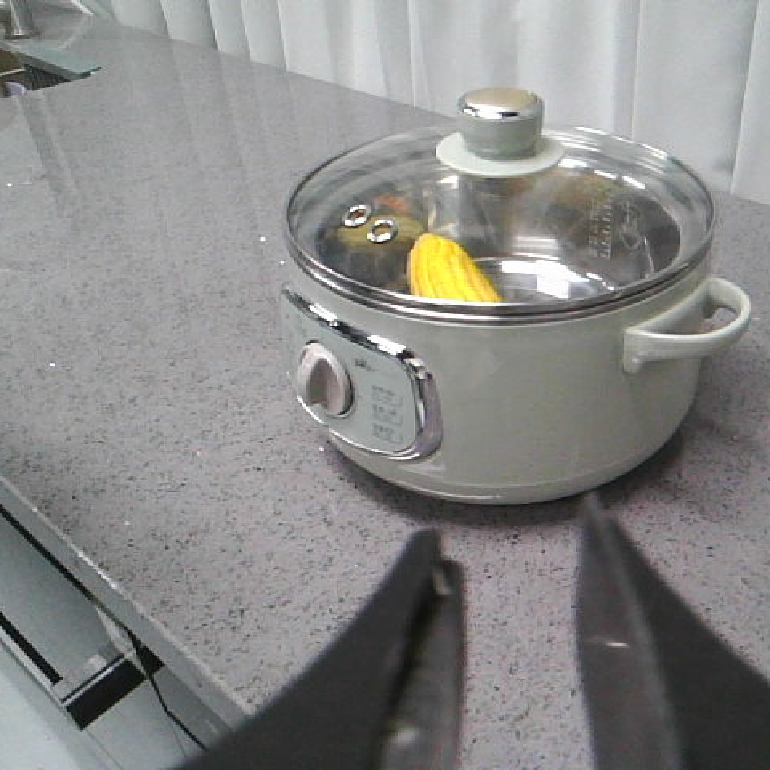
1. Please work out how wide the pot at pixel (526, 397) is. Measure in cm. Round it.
25 cm
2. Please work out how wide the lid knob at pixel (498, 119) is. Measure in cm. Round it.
4 cm
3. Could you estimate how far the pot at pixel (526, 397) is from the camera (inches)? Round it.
15 in
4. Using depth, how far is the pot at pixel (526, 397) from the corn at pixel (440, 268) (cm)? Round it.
14 cm
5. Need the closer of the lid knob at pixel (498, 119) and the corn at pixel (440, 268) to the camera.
the lid knob
